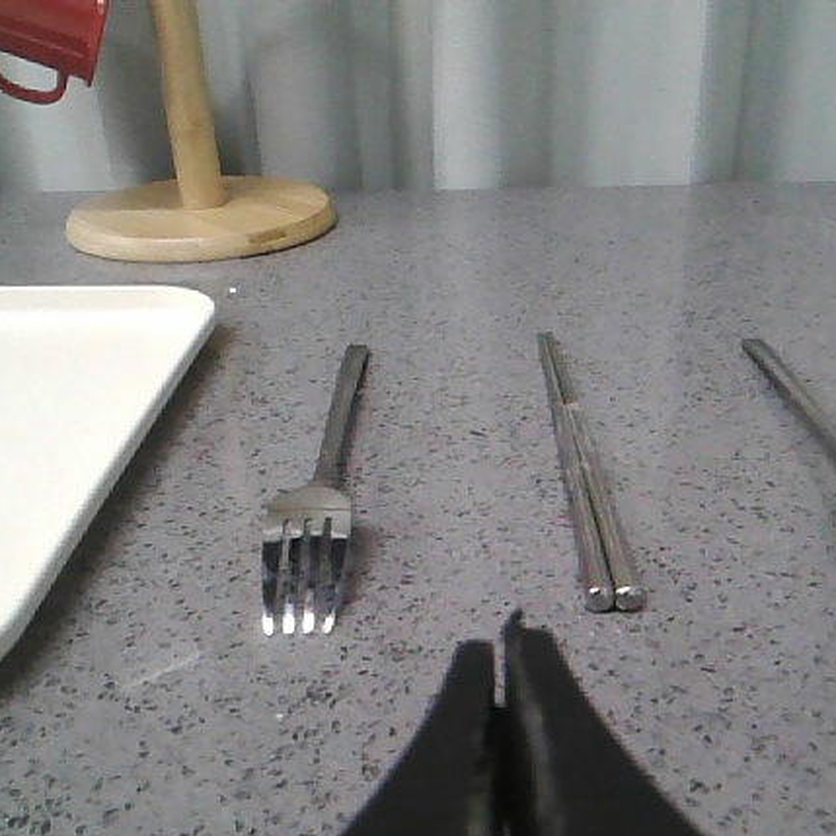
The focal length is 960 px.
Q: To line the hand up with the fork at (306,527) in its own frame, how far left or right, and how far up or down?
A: 0.05 meters left, 0.04 meters down
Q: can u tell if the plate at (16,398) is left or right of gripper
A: Left
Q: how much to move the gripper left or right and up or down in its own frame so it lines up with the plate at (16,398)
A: 0.18 meters left, 0.04 meters down
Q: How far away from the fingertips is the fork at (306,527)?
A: Roughly 0.16 meters
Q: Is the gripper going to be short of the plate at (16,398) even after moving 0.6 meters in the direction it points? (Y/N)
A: N
